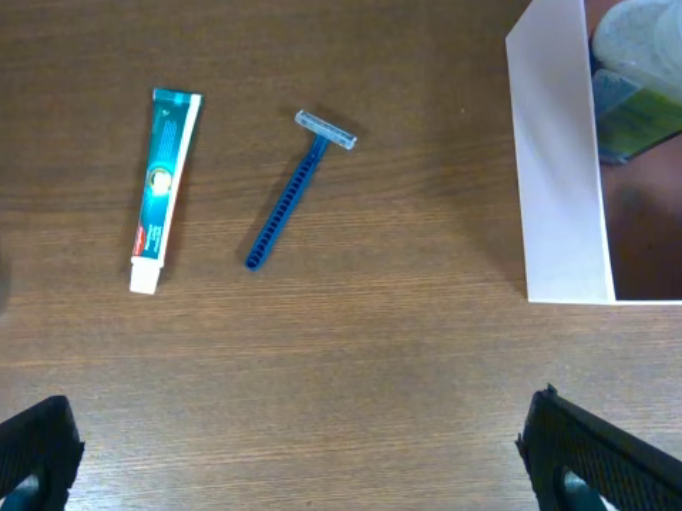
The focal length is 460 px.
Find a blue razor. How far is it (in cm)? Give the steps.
Position in the image: (326, 133)
Edges: (254, 271), (328, 123)
Apparent size = sqrt((328 - 254)^2 + (271 - 123)^2) = 165 px
Physical size ≈ 11.3 cm
Depth = focal length * physical size / apparent size = 460 * 11.3 / 165 = 31.5 cm
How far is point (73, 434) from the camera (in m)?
0.10
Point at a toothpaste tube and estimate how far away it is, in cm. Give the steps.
Position in the image: (178, 106)
Edges: (151, 294), (178, 91)
Apparent size = sqrt((178 - 151)^2 + (294 - 91)^2) = 205 px
Physical size ≈ 14.6 cm
Depth = focal length * physical size / apparent size = 460 * 14.6 / 205 = 32.8 cm
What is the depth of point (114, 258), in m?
0.33
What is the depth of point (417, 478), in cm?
30.4
